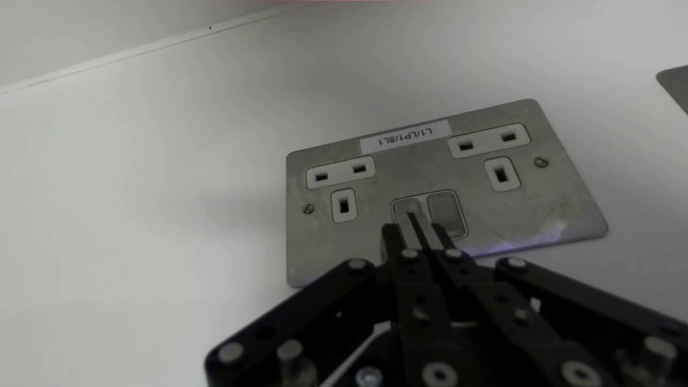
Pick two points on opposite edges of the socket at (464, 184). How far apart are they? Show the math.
Actual size ≈ 14.6 cm
Opposite edges: (286, 214), (575, 166)
Apparent size = √((575 − 286)² + (214 − 166)²) = 293 px
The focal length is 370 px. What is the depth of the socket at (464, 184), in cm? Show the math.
Distance = focal length × actual size ÷ apparent size = 370 × 14.6 ÷ 293 = 18.4 cm
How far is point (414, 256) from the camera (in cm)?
12.2
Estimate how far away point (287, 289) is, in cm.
17.8
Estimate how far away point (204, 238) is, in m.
0.21
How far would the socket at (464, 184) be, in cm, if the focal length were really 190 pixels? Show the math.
Distance = focal length × actual size ÷ apparent size = 190 × 14.6 ÷ 293 = 9.5 cm
